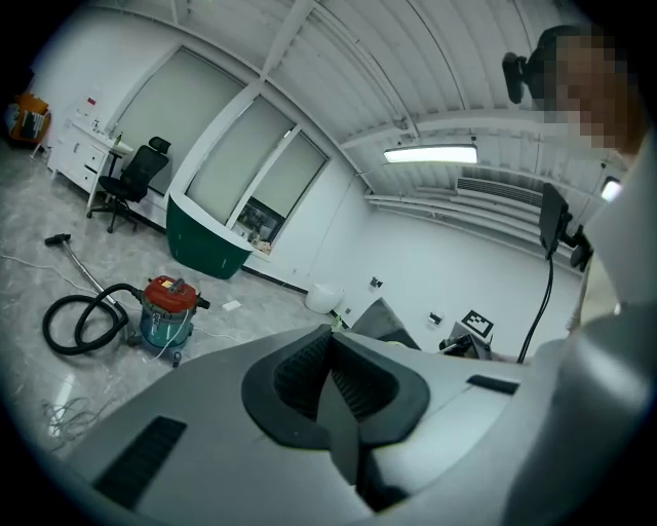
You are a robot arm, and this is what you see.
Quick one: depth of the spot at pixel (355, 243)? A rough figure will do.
3.4 metres.
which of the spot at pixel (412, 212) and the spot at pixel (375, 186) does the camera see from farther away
The spot at pixel (375, 186).
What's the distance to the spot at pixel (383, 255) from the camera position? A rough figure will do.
2.8 metres.
